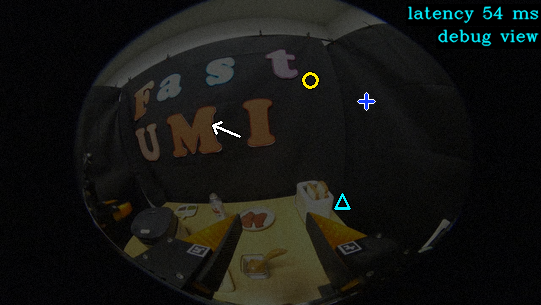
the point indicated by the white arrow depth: 72.1 cm
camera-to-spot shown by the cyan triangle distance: 84.9 cm
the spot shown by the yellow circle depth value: 70.6 cm
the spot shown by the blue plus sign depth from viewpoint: 56.6 cm
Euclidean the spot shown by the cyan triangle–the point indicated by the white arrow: 104.3 cm
